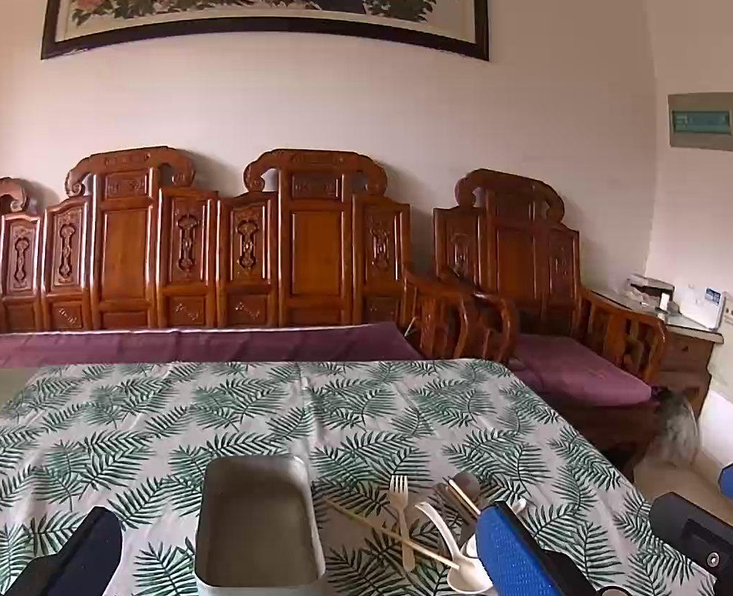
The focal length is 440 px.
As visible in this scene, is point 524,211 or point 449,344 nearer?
point 449,344

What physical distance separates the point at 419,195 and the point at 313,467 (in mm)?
1343

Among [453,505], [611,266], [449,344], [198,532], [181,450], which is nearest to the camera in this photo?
[198,532]

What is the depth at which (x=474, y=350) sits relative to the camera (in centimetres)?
113.3

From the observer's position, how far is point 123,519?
0.416m

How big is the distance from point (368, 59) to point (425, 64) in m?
0.234

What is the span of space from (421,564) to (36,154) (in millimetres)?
1904

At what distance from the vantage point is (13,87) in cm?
126.4

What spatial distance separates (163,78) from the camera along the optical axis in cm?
143.3

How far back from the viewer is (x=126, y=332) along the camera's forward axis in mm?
1369

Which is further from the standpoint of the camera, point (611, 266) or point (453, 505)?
point (611, 266)

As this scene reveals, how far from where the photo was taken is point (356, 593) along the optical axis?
36.8 centimetres

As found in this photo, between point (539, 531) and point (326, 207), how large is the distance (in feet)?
4.392

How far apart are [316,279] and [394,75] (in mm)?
893

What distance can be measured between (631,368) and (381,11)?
1.656m

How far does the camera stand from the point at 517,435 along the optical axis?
0.724 m

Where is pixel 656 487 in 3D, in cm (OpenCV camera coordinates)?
(120.2, 66.3, 136.1)

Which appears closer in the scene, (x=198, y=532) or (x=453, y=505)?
(x=198, y=532)

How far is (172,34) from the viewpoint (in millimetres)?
1385

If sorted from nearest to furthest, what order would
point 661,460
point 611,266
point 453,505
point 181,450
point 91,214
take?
point 453,505 < point 181,450 < point 91,214 < point 661,460 < point 611,266

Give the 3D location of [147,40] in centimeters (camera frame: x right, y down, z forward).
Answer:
(-79.2, -108.2, 138.1)

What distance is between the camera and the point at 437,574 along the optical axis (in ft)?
1.323

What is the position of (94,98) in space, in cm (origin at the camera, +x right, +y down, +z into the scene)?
(-101.1, -85.9, 137.9)
